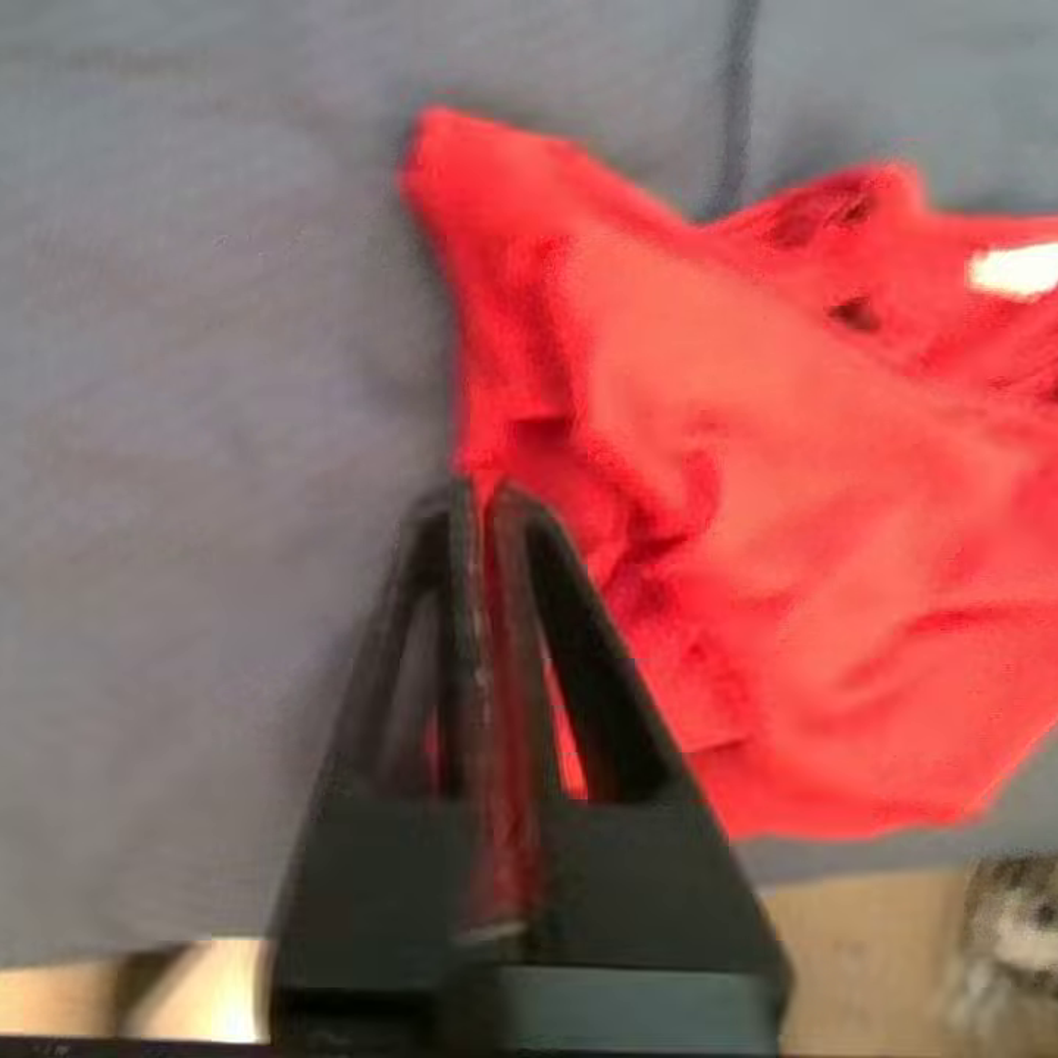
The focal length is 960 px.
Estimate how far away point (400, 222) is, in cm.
27.6
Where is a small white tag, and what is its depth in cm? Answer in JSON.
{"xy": [1017, 274], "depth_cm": 34.3}
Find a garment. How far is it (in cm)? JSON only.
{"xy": [919, 479], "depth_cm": 29.5}
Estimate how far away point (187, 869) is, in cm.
27.6
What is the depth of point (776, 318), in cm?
26.4
